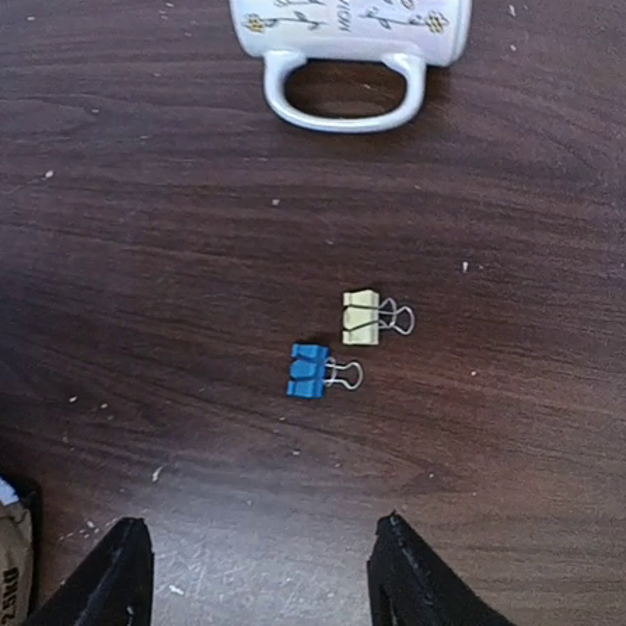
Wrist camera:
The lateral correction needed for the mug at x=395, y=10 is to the right.
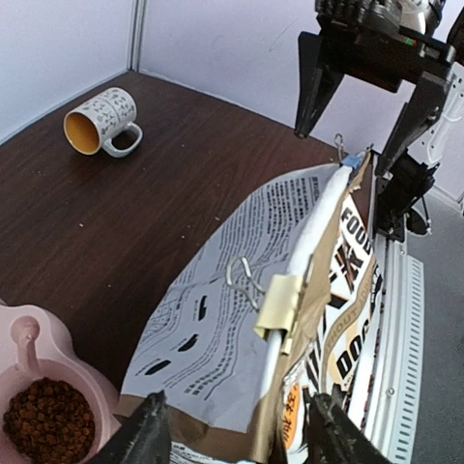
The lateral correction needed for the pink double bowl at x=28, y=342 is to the left.
